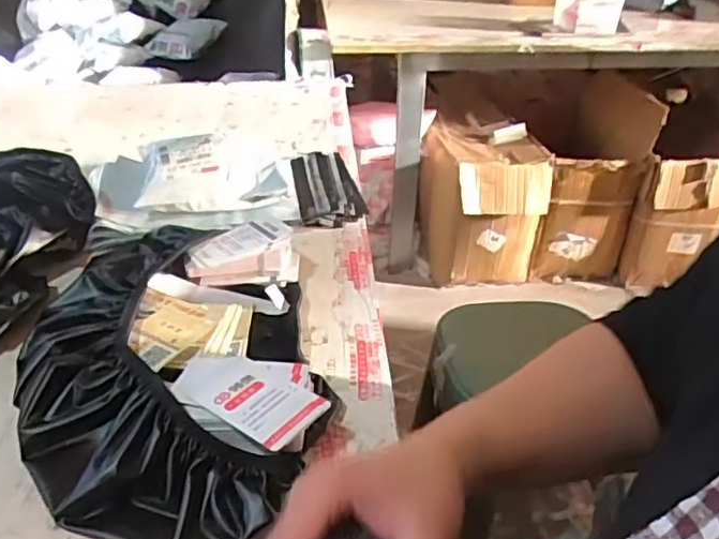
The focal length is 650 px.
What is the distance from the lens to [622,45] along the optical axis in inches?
73.79

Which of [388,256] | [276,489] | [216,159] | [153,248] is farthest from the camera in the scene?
[388,256]

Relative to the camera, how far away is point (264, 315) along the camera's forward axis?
660 mm

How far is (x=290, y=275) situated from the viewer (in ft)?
2.31

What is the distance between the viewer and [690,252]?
209.4cm

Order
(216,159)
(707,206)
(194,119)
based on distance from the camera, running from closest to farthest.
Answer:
(216,159)
(194,119)
(707,206)

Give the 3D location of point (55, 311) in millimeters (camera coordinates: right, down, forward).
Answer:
(-297, 41, 624)

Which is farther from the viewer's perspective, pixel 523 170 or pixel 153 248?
pixel 523 170

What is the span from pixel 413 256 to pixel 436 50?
0.75 meters

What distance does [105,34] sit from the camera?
174.1cm

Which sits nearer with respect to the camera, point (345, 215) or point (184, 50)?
point (345, 215)

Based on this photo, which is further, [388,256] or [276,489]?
[388,256]

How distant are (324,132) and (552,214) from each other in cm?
114.9

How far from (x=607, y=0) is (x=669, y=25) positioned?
1.422 ft

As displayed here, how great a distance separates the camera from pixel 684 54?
184.3 centimetres

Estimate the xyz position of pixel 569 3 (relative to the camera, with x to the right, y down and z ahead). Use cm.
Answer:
(59.4, -75.3, 183.4)

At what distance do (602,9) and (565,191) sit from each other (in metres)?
0.53

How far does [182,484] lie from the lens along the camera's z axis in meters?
0.47

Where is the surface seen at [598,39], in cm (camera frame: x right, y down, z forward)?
(67.5, -65.1, 183.2)

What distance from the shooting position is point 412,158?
2102 mm

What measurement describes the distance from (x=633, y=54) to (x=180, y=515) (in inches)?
71.74

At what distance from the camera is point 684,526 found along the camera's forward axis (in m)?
0.25

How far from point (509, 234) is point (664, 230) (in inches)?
18.80
